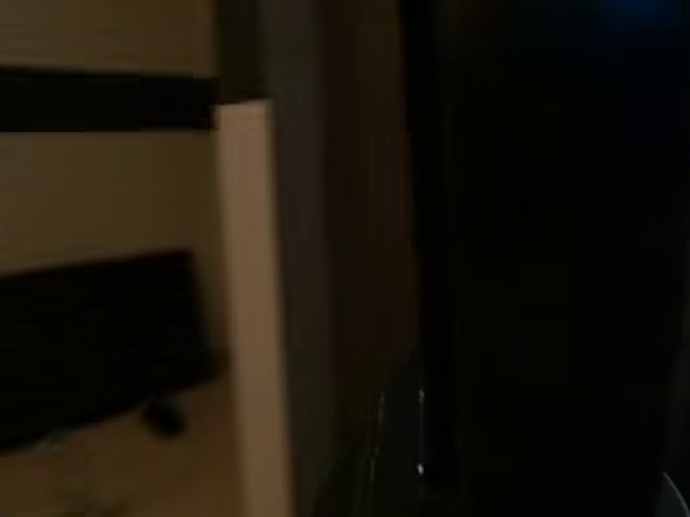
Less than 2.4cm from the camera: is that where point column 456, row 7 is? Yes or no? No
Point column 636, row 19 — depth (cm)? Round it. I'd say 4cm.
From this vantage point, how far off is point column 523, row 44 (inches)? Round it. Depth: 2in.
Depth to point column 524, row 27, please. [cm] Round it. Looks like 4cm.
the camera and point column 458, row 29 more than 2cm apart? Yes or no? Yes
